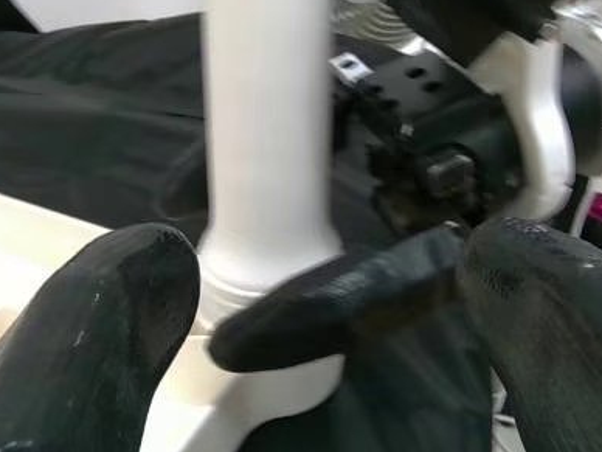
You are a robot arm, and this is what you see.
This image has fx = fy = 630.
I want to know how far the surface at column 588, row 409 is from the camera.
6.9 centimeters
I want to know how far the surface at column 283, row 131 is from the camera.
17.8 centimeters
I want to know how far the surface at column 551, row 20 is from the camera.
15.8 centimeters
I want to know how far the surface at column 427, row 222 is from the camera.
19.8 centimeters
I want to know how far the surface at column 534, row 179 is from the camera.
19.7 centimeters
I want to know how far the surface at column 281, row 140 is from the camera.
17.9 centimeters
